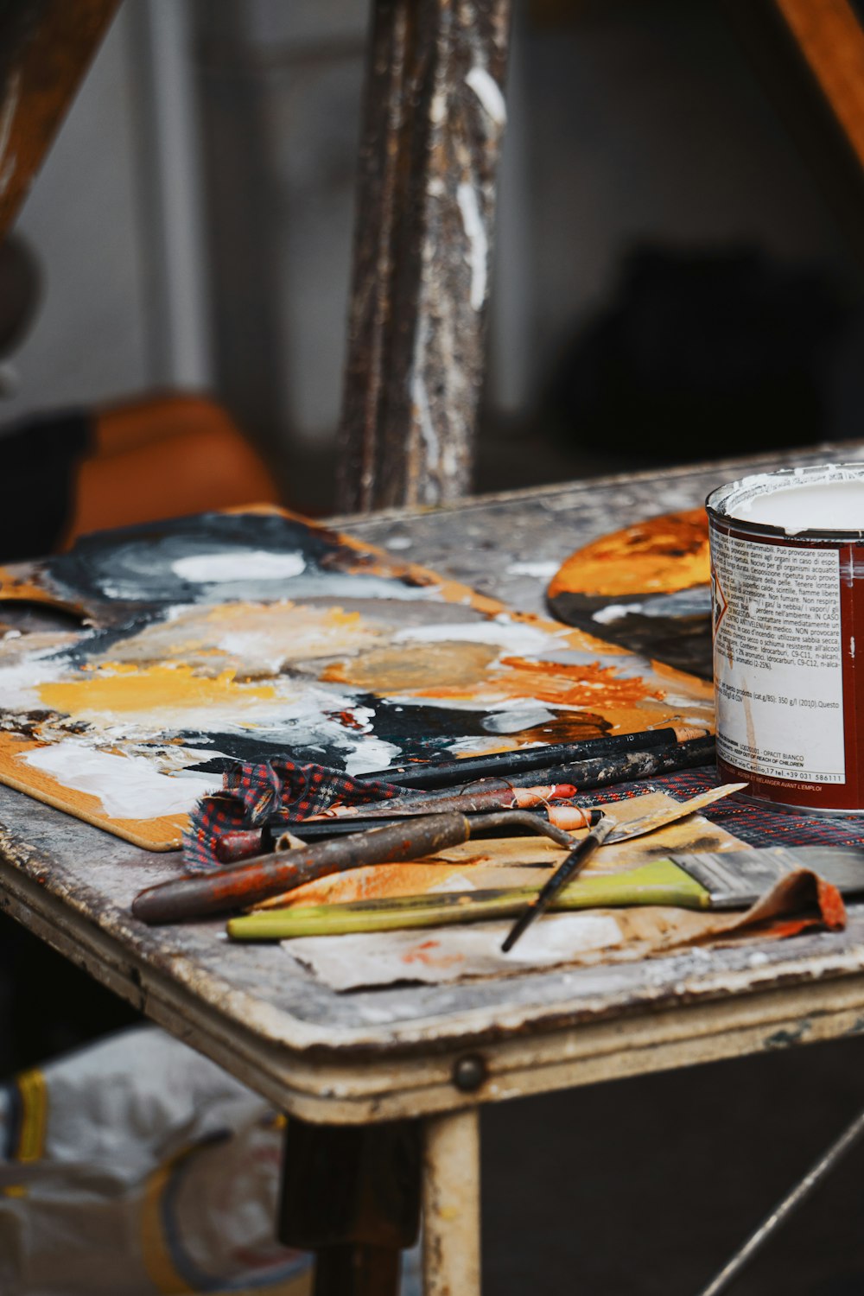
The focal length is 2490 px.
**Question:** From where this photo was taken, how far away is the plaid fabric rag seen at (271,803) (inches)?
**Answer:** 42.1 inches

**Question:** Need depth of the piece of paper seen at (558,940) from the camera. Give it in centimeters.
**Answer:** 95.0 centimeters

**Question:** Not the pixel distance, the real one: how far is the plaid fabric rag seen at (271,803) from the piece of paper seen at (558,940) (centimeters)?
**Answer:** 17.3 centimeters

